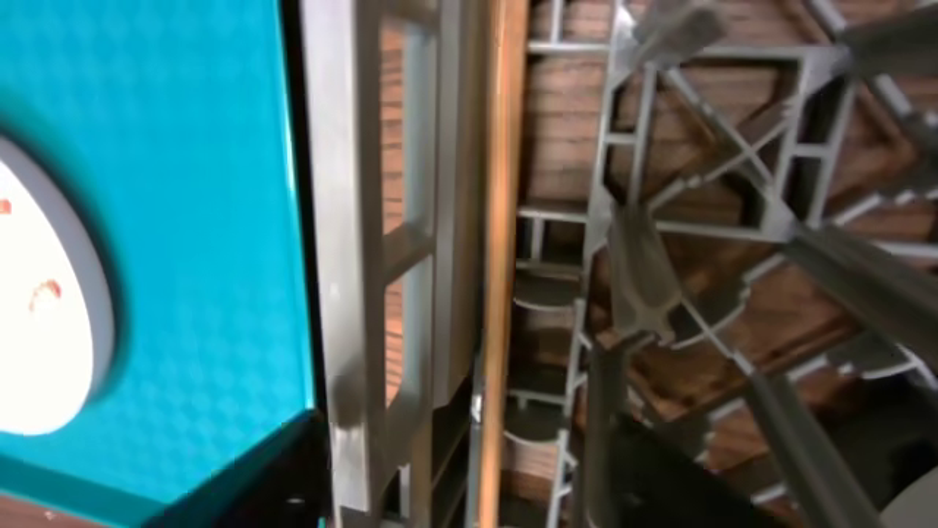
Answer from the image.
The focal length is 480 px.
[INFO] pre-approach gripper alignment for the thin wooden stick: 0.5 in to the right, 3.0 in up
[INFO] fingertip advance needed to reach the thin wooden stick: 3.2 in
